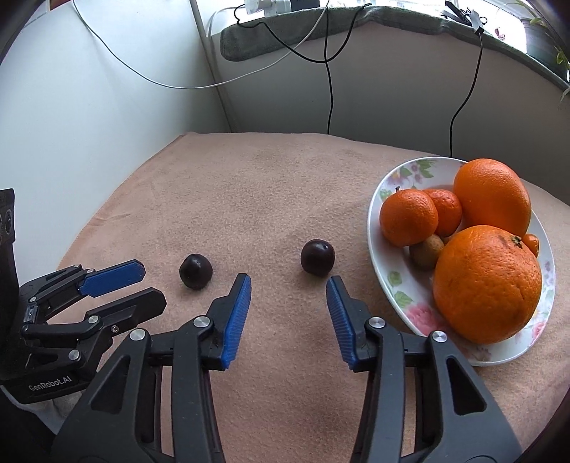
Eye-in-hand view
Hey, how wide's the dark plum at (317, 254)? 23mm
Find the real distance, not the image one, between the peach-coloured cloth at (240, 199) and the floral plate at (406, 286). 171mm
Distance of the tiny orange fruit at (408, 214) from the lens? 107mm
